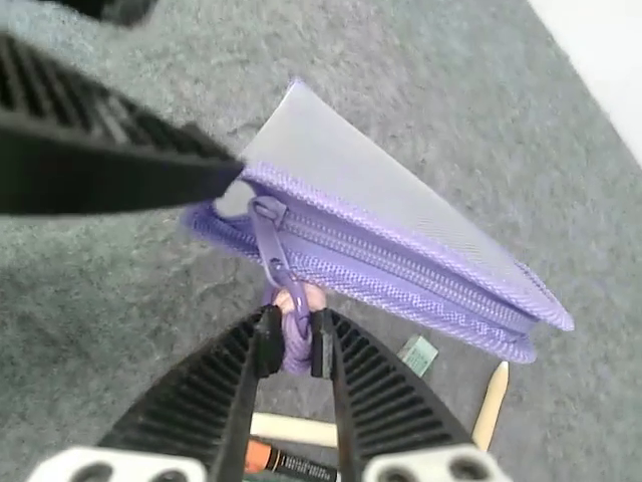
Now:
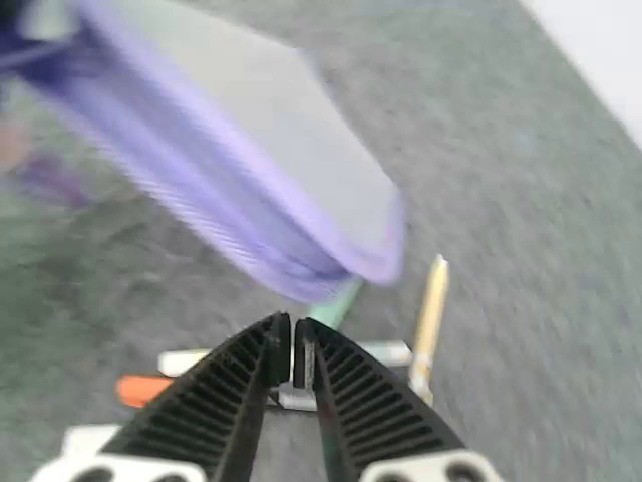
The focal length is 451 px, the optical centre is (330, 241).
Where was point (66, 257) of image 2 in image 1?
[160, 306]
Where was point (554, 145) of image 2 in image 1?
[625, 261]
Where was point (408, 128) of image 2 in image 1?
[485, 225]
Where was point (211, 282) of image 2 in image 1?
hidden
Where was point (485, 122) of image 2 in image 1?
[559, 228]
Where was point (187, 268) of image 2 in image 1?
hidden
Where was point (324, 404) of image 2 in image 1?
on the gripper
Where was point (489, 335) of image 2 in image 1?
[540, 448]
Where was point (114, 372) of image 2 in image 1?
hidden
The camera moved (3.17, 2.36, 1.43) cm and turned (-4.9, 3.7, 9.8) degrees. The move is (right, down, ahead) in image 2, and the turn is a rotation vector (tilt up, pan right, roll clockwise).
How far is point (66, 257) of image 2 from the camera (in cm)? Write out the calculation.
Match in image 1: (160, 306)
Lens distortion: small
Without the rotation = (160, 306) rotated by (4.9, -3.7, -9.8) degrees = (139, 299)
Disparity in x = 139 - 66 = 73 px
Pixels from centre = 139 - 330 = -191 px
Depth = (focal length * move right - pixels from centre * move ahead) / disparity = (451 * 3.17 - (-191) * 1.43) / 73 = (1429.67 - (-273.13)) / 73 = 1702.8 / 73 = 23.3 cm
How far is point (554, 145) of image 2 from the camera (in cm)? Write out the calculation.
Match in image 1: (625, 261)
Lens distortion: small
Without the rotation = (625, 261) rotated by (4.9, -3.7, -9.8) degrees = (582, 176)
Disparity in y = 176 - 145 = 31 px
Pixels from centre = 176 - 241 = -65 px
Depth = (focal length * move down - pixels from centre * move ahead) / disparity = (451 * 2.36 - (-65) * 1.43) / 31 = (1064.36 - (-92.95)) / 31 = 1157.31 / 31 = 37.3 cm
